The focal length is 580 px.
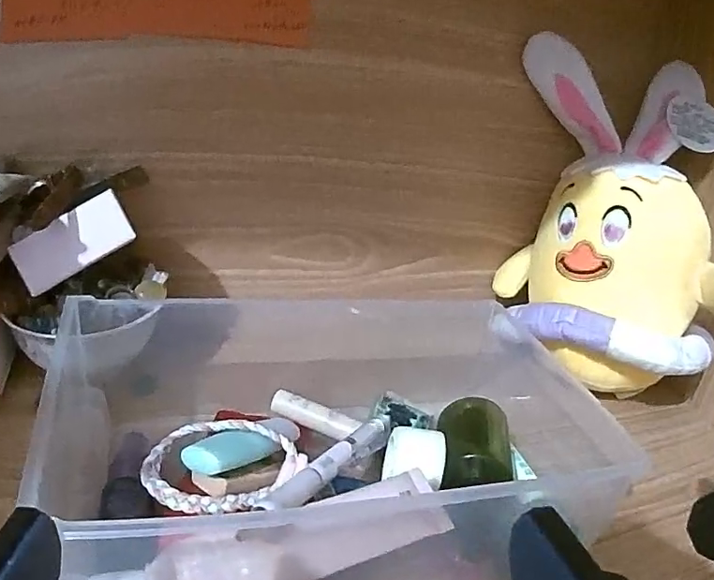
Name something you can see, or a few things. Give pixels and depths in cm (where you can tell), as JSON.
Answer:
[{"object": "braided ring", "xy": [215, 473]}, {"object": "dark green jar", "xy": [472, 440], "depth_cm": 28.4}, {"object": "pink tube", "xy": [248, 563], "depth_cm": 18.1}, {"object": "clear plastic bin", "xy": [572, 404]}, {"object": "small bowl", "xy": [88, 329], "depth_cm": 28.6}]

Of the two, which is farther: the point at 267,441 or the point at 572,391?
the point at 572,391

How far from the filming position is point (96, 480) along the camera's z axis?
0.819 feet

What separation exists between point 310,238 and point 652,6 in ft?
1.257

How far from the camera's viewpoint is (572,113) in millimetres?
425

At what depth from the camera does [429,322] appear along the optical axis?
13.92 inches

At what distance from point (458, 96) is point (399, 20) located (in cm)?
7.5

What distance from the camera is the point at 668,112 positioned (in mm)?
401

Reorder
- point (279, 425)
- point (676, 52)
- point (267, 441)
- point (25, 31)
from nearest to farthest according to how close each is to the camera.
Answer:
point (267, 441) → point (279, 425) → point (25, 31) → point (676, 52)

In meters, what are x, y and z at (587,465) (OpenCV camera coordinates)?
(0.119, 0.085, 0.267)

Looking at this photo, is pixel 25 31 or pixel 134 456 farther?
pixel 25 31

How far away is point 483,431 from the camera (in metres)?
0.291

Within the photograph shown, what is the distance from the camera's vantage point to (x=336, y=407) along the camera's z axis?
358mm

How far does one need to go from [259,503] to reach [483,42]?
1.193 ft

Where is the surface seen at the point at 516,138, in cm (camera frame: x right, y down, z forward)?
(13.3, -12.6, 45.4)

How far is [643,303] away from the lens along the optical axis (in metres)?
0.360

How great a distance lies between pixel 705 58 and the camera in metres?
0.400

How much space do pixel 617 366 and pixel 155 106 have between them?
0.358m
